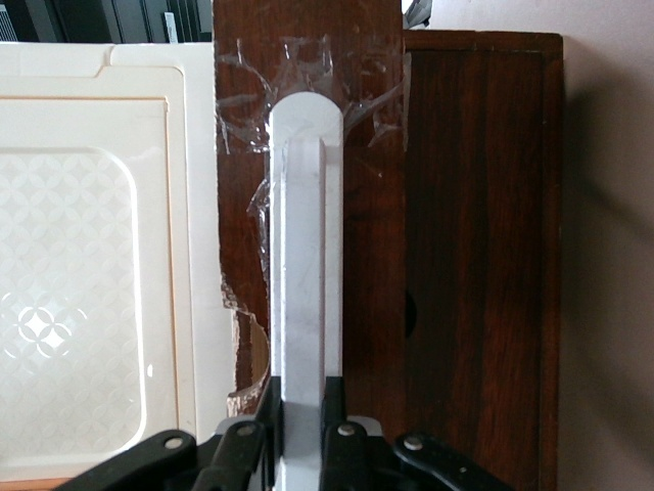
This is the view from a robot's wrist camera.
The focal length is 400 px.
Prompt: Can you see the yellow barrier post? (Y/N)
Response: N

